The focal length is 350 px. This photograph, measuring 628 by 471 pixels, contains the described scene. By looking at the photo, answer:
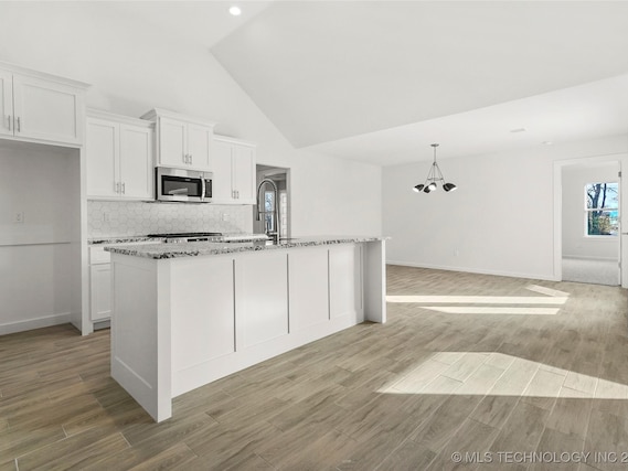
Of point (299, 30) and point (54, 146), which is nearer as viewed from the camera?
point (54, 146)

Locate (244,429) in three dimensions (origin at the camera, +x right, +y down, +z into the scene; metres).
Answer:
(-0.37, 1.04, 1.85)

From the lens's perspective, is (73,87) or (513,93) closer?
(73,87)

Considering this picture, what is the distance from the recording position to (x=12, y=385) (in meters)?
2.33

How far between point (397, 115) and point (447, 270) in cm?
412

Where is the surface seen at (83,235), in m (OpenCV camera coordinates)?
(-2.34, 0.00, 3.43)

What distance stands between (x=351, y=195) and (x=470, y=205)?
2574 mm

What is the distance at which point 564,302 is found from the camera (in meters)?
4.84

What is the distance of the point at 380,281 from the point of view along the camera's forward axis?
12.3 ft

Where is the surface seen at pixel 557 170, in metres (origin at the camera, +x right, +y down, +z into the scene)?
(4.39, -1.18, 6.48)

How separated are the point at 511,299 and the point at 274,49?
15.9 ft

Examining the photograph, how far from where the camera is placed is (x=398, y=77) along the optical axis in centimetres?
454

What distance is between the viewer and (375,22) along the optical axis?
3985mm

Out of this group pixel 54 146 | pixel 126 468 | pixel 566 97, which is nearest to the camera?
pixel 126 468

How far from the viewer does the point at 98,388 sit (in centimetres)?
228

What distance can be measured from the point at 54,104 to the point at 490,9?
4.26 metres

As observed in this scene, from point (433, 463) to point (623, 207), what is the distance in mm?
6396

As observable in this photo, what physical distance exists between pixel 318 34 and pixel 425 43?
4.34ft

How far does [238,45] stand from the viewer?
5068 millimetres

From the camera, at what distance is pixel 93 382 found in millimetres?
2378

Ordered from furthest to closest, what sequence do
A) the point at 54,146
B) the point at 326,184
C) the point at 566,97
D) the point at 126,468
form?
the point at 326,184
the point at 566,97
the point at 54,146
the point at 126,468

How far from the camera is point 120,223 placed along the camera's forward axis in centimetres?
430

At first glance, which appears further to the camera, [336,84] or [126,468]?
[336,84]
